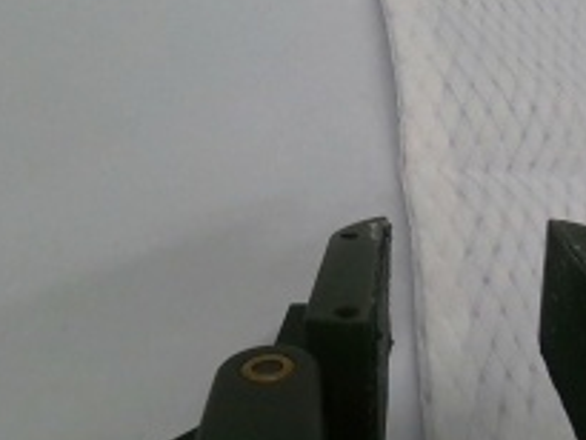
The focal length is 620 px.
### what depth is the surface at (10, 350) at
No need to be exact. Answer in a sentence.
I'd say 0.13 m.

### I'd like to know the distance between the surface at (227, 144) and the surface at (10, 350). No need to be exact. Tell me briefly.
Straight line: 0.06 m.

### From where the camera sits, does the surface at (121, 170) lie nearer than the surface at (318, 15)?
Yep.

### What's the length of the vector from the surface at (181, 210) to the surface at (255, 10)? No need to be exact. Tell me briefly.
Approximately 0.06 m.

### I need the actual distance from the surface at (192, 72) to the surface at (318, 15), not the on-screen one. No need to be exact. Tell me briefly.
Around 0.04 m, point to point.

### Give me the range from the camera to the surface at (181, 210). No need to be exact. Answer in a sentence.
Its depth is about 0.15 m.

